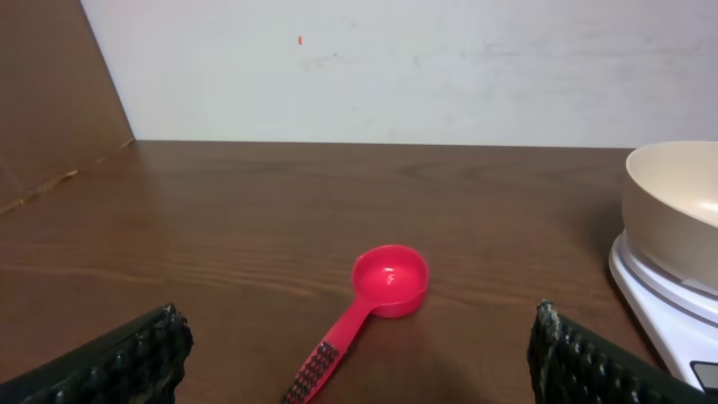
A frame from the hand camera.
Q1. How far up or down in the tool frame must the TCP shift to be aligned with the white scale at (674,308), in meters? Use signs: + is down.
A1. 0.115

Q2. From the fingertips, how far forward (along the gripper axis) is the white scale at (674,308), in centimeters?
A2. 13.5

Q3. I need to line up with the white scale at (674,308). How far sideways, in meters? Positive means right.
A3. 0.232

